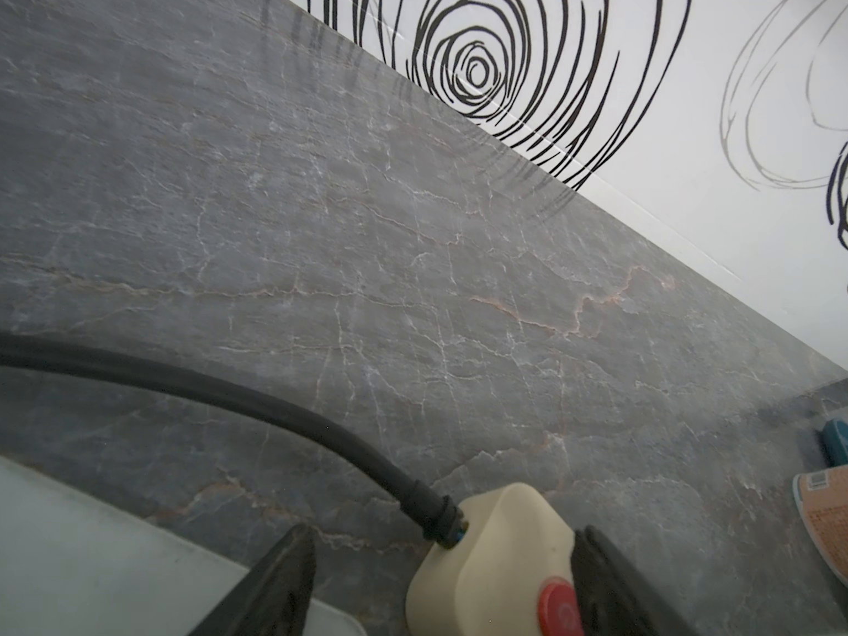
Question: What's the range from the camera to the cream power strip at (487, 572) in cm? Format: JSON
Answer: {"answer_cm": 9.7}

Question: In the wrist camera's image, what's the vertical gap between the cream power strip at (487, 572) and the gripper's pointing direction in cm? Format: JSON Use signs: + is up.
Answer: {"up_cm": -1.0}

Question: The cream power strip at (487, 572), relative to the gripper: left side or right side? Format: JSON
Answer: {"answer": "right"}

